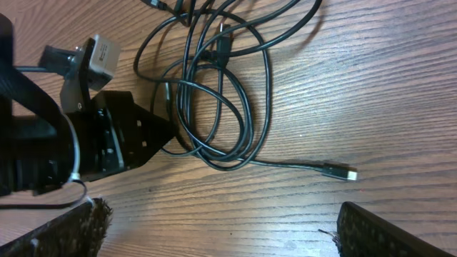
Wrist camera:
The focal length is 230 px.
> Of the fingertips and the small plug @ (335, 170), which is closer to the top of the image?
the small plug @ (335, 170)
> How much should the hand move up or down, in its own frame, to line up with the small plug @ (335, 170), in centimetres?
down 5.6
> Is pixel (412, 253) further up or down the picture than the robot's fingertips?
down
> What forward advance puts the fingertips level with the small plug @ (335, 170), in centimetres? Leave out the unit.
10.9
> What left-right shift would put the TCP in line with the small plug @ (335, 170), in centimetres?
right 10.2
